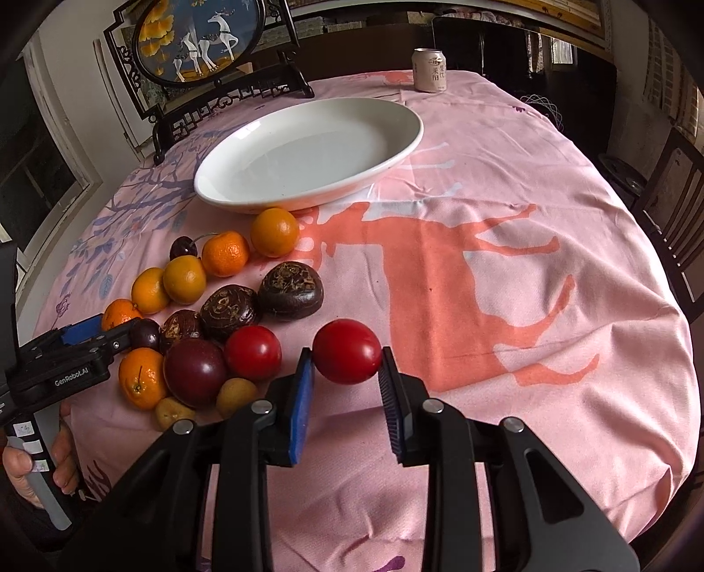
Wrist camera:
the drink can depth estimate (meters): 0.362
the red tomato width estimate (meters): 0.029
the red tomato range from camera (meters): 0.109
